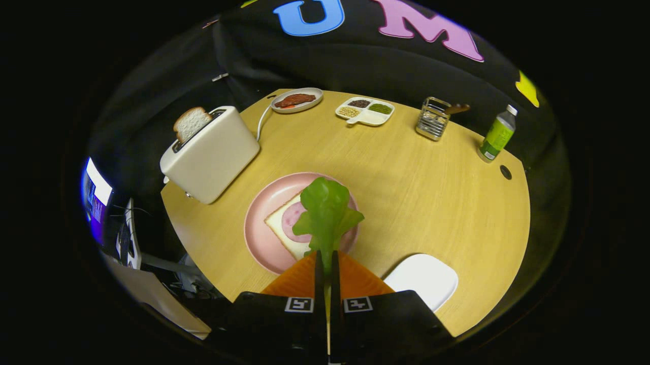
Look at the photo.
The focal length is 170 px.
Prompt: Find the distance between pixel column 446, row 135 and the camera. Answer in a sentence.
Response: In this image, the depth of pixel column 446, row 135 is roughly 0.37 metres.

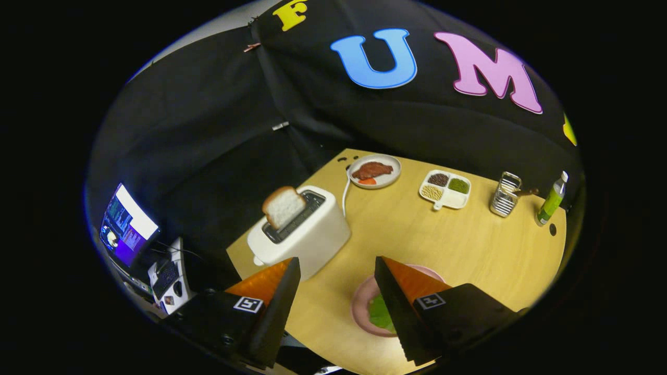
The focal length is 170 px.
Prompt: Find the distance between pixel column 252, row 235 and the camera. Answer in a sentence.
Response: In this image, the depth of pixel column 252, row 235 is roughly 0.31 metres.

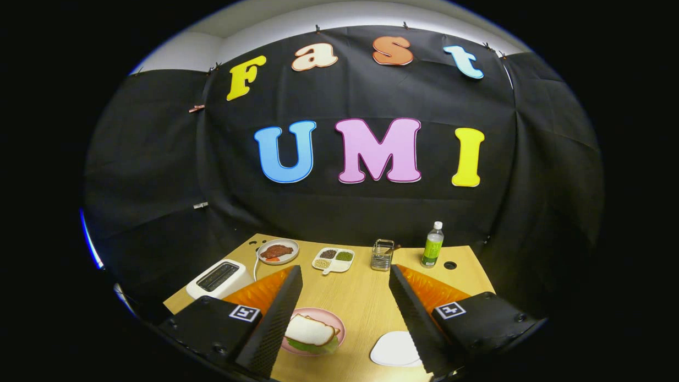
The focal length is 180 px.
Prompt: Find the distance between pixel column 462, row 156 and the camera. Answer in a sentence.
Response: In this image, the depth of pixel column 462, row 156 is roughly 0.63 metres.

